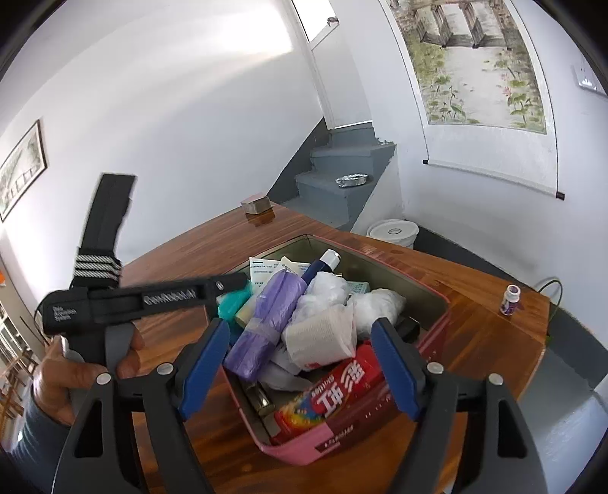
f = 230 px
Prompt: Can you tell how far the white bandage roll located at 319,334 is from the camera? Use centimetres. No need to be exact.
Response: 15 centimetres, roughly.

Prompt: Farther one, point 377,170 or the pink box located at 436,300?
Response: Point 377,170 is more distant.

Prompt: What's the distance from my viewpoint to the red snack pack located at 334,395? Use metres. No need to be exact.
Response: 0.13 metres, roughly.

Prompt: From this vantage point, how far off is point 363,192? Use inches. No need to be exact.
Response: Its depth is about 52 inches.

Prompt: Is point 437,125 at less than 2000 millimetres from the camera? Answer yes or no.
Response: Yes.

